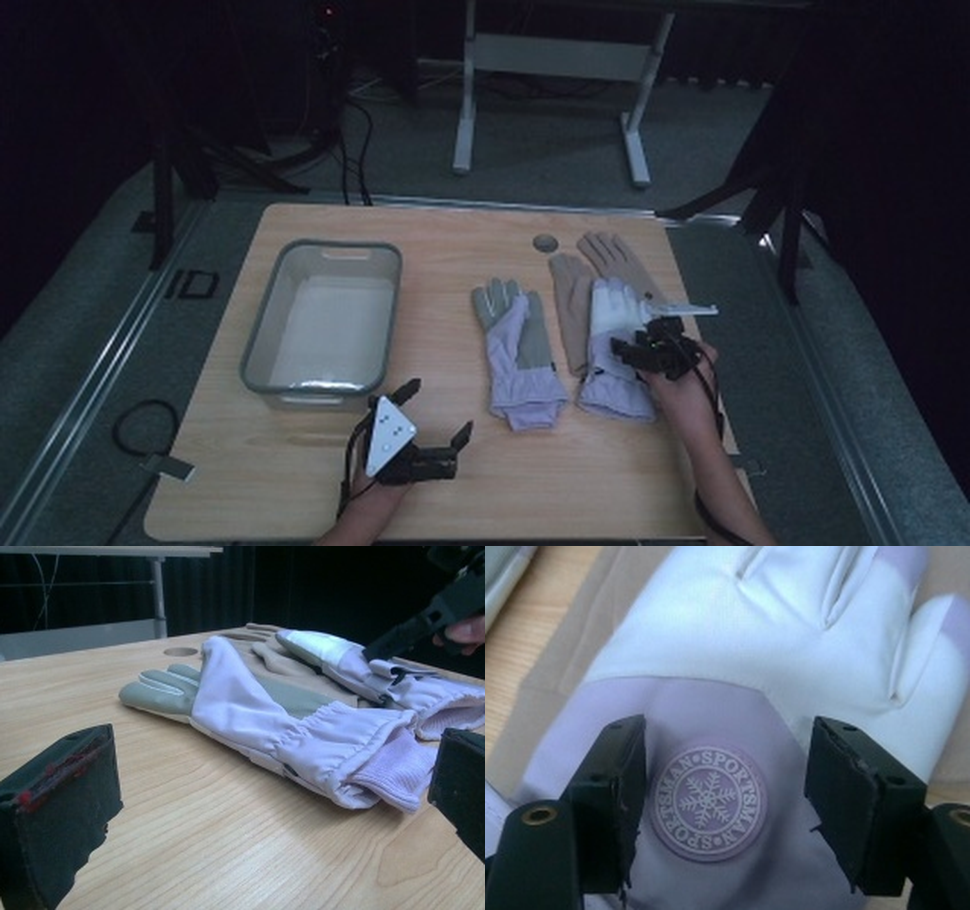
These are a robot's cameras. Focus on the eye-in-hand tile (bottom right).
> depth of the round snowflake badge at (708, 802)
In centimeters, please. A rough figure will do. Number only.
10
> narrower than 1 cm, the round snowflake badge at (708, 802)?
No.
